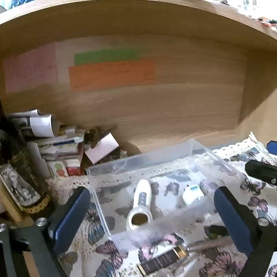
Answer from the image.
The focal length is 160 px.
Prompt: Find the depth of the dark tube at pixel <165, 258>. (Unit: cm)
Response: 18.9 cm

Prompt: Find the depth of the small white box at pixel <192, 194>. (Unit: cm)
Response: 27.1 cm

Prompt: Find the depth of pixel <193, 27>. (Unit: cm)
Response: 23.5 cm

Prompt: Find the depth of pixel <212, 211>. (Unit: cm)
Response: 26.8 cm

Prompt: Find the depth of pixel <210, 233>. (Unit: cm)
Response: 22.6 cm

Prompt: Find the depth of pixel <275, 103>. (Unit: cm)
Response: 32.4 cm

